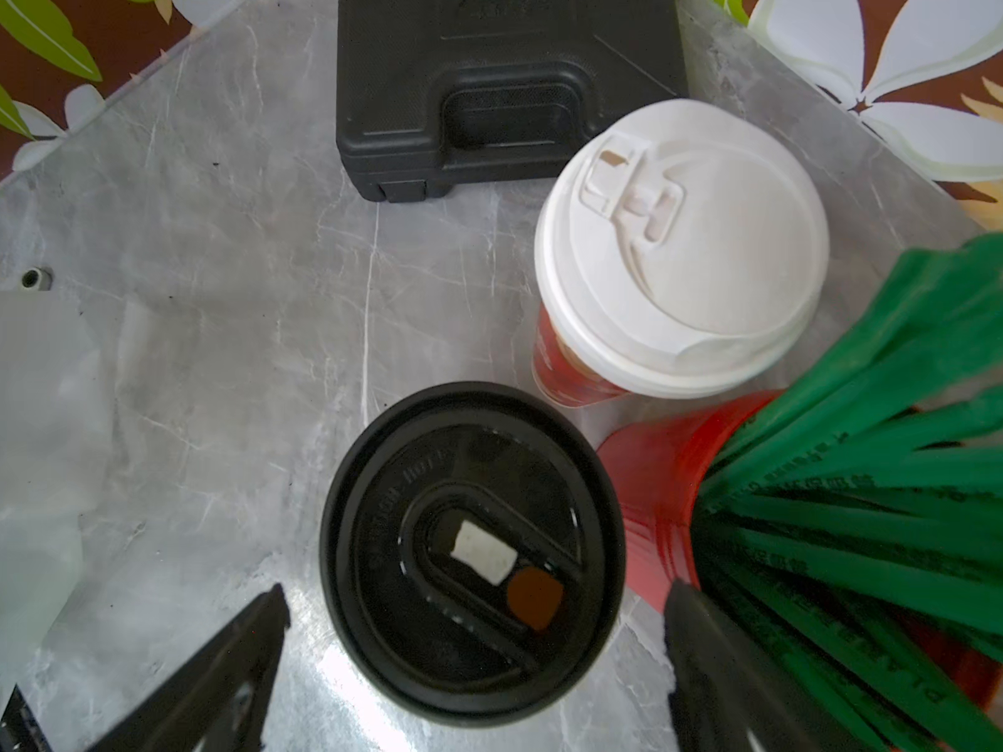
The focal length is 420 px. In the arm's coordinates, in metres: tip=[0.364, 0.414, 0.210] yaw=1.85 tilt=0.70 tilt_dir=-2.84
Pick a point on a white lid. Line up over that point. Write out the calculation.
White lid: pixel (681, 247)
Where the gripper would land: (469, 597)
Gap right in the image ~ 0.064 m
Gap up in the image ~ 0.092 m
Image right, in the arm's axes = (cos(yaw), sin(yaw)) = (cos(1.85), sin(1.85)) = (-0.276, 0.961)
Image up, in the arm's axes = (-sin(yaw), cos(yaw)) = (-0.961, -0.276)
Move = gap right * image right + gap up * image up = 0.064 * (-0.276, 0.961) + 0.092 * (-0.961, -0.276) = (-0.106, 0.036) m
New position = tip + move = (0.364, 0.414) + (-0.106, 0.036) = (0.258, 0.450) m
Distance to move = sqrt((-0.106)**2 + 0.036**2) = 0.112 m
Lined up before moving (within 0.02 m)? 0.112 >= 0.02, so no
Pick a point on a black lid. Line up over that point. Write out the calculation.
Black lid: pixel (472, 554)
Where the gripper would land: (469, 597)
Gap right in the image ~ 0.001 m
Gap up in the image ~ 0.010 m
Image right, in the arm's axes = (cos(yaw), sin(yaw)) = (cos(1.85), sin(1.85)) = (-0.276, 0.961)
Image up, in the arm's axes = (-sin(yaw), cos(yaw)) = (-0.961, -0.276)
Move = gap right * image right + gap up * image up = 0.001 * (-0.276, 0.961) + 0.010 * (-0.961, -0.276) = (-0.010, -0.002) m
New position = tip + move = (0.364, 0.414) + (-0.010, -0.002) = (0.354, 0.412) m
Distance to move = sqrt((-0.010)**2 + (-0.002)**2) = 0.010 m
Lined up before moving (within 0.02 m)? 0.010 < 0.02, so yes
